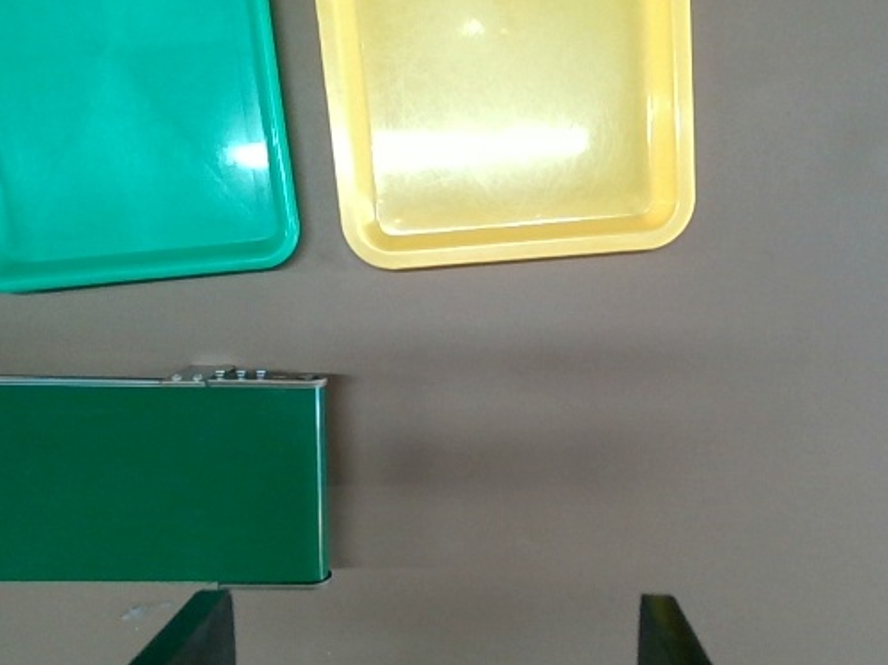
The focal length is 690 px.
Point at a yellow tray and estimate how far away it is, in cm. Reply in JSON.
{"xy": [507, 66], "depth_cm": 51.6}
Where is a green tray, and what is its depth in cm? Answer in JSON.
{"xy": [98, 70], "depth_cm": 50.8}
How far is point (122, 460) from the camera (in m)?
0.49
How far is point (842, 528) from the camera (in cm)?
59.8
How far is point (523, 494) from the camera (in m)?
0.58
